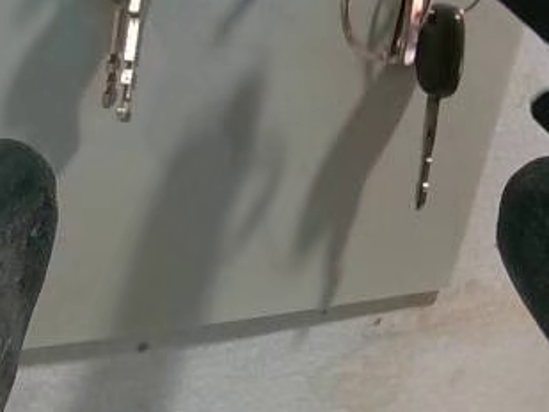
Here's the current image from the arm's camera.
What is the depth value of the spot at pixel [22, 109], in cm? Digits only. Answer: 20.7
How far is the spot at pixel [63, 132] from me, looking through this camera, in cm? Digits only. Answer: 21.7
Is the spot at pixel [166, 281] nearer the camera than the spot at pixel [331, 347], or is it the reverse? Answer: spot at pixel [166, 281]
Distance of the black-headed key at [434, 63] relative to the spot at pixel [166, 281], in cm? Digits only. Answer: 12.5
Is the black-headed key at [434, 63] at less than 19 cm from the camera? Answer: no
